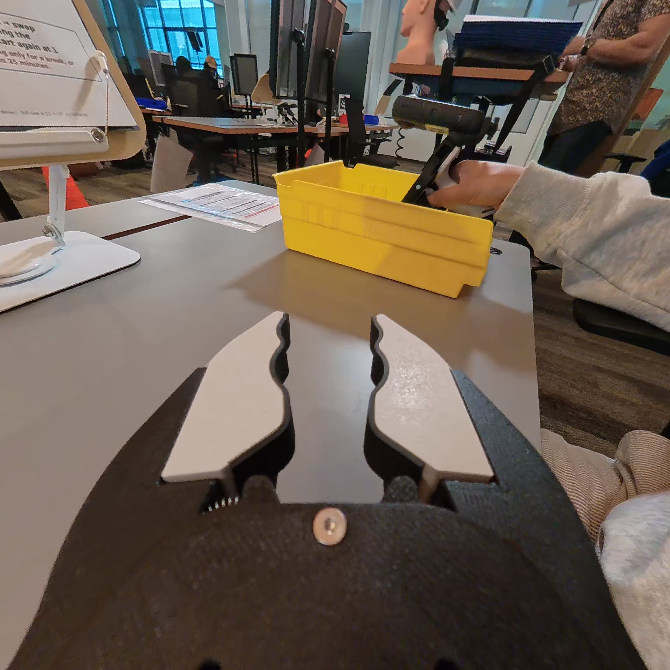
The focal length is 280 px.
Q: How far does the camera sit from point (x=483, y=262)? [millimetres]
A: 317 millimetres
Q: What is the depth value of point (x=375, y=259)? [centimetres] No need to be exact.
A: 38 centimetres
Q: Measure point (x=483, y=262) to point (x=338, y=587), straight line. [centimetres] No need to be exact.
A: 34 centimetres
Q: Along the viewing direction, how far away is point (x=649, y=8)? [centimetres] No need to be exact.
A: 143 centimetres
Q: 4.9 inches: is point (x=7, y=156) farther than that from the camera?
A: Yes
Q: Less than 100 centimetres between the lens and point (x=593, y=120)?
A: No
